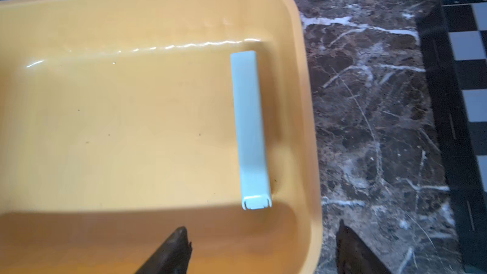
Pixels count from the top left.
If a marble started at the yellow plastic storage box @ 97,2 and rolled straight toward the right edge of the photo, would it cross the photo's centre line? yes
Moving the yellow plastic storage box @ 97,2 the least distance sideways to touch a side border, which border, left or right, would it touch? left
